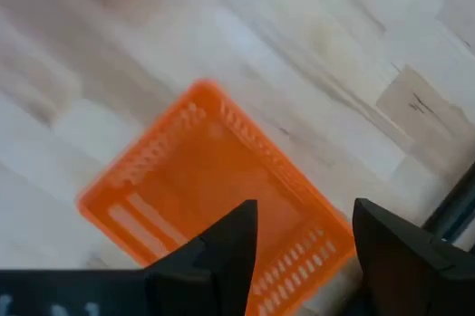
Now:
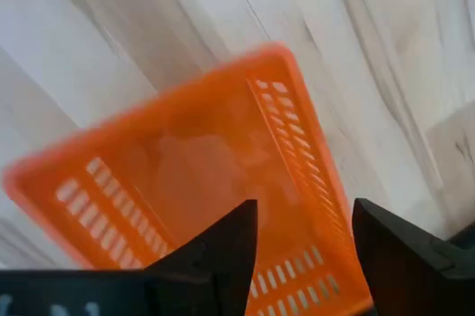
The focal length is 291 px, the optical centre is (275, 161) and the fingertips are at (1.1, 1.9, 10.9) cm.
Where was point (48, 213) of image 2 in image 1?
[112, 228]
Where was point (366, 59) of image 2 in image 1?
[296, 67]
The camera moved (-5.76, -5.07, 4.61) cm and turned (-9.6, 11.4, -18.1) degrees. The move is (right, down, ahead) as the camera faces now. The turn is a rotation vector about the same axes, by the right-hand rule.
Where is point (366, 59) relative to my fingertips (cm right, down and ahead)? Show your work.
In image 1: (296, 67)
Lens distortion: small
With the camera's turn undone = (296, 67) rotated by (9.6, -11.4, 18.1) degrees = (276, 14)
Shift in x = 276 - 366 = -90 px
Pixels from centre = 276 - 275 = 1 px
Depth = (focal length · move right - pixels from centre · move ahead) / shift = (291 · (-5.76) - 1 · 4.61) / (-90) = (-1676.16 - 4.61) / (-90) = -1680.77 / (-90) = 18.7 cm
Right of the camera = (x - centre x) · depth / focal length = (366 - 275) · 18.7 / 291 = 5.8 cm
Down from the camera = (y - centre y) · depth / focal length = (59 - 161) · 18.7 / 291 = -6.6 cm
From the fingertips = (right, down, depth) - fingertips = (5.8, -6.6, 18.7) - (1.1, 1.9, 10.9) = (4.7, -8.5, 7.8) cm
Would the fingertips close on that exact spot? no
